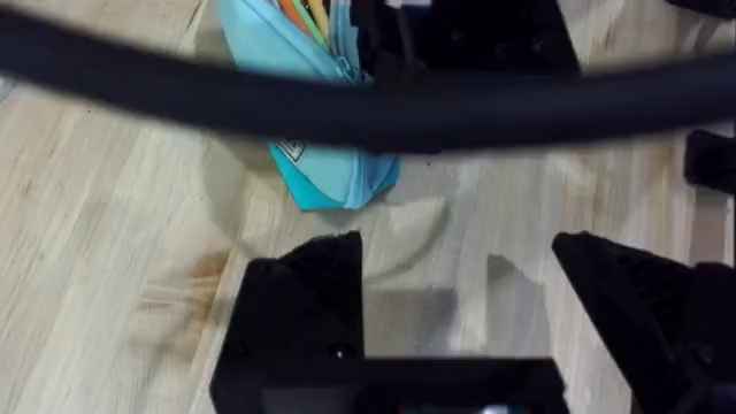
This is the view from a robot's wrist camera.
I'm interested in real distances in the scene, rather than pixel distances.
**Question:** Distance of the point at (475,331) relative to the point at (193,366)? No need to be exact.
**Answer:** 0.19m

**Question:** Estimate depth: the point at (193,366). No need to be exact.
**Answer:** 0.27m

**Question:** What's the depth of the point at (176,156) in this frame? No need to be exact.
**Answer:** 0.30m

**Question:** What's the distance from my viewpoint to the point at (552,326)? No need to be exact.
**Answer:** 0.29m

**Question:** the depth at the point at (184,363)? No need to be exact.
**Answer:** 0.27m

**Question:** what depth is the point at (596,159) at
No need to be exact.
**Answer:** 0.33m

